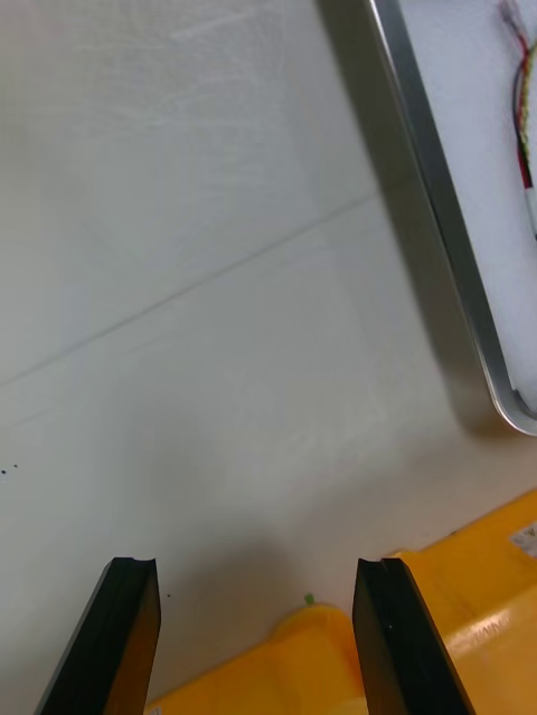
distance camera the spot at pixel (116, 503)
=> Approx. 22.0 cm
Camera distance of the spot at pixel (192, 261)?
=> Approx. 20.3 cm
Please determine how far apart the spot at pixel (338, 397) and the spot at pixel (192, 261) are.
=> Approx. 9.9 cm
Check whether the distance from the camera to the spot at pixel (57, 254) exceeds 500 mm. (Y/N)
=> N
